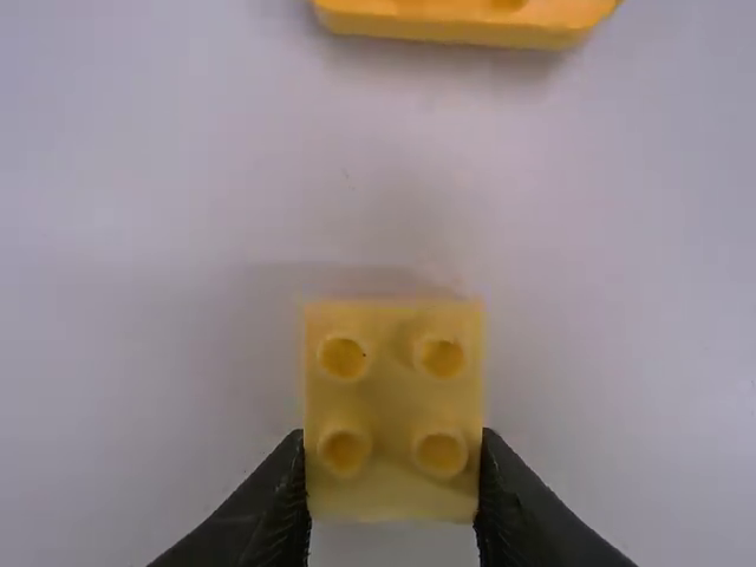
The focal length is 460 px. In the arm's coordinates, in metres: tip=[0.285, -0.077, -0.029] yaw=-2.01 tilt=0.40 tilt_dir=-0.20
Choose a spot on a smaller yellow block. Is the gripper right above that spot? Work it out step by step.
Smaller yellow block: pixel (392, 408)
Where the gripper would land: (390, 455)
Error right in the image ≈ 0.002 m
Error up in the image ≈ 0.015 m
Image right, in the arm's axes = (cos(yaw), sin(yaw)) = (cos(-2.01), sin(-2.01)) = (-0.425, -0.905)
Image up, in the arm's axes = (-sin(yaw), cos(yaw)) = (0.905, -0.425)
Move = error right * image right + error up * image up = 0.002 * (-0.425, -0.905) + 0.015 * (0.905, -0.425) = (0.013, -0.008) m
Goal = tip + move = (0.285, -0.077) + (0.013, -0.008) = (0.298, -0.085) m
Length of the move = sqrt(0.013^2 + (-0.008)^2) = 0.015 m
Lined up (within 0.02 m)? 0.015 < 0.02, so yes
